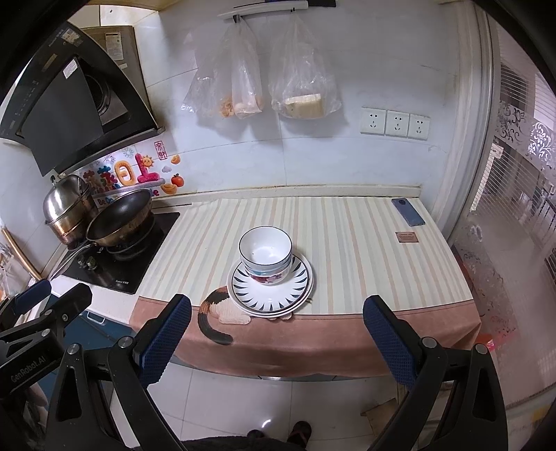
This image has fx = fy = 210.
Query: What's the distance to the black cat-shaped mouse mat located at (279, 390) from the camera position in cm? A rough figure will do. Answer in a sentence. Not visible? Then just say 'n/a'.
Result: n/a
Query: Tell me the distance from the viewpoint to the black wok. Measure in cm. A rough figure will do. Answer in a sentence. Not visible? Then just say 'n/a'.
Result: In this image, the depth of the black wok is roughly 70 centimeters.
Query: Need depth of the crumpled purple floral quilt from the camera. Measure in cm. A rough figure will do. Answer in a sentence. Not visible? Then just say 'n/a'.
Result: n/a
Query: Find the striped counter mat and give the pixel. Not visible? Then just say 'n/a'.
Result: (348, 236)
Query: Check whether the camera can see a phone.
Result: Yes.
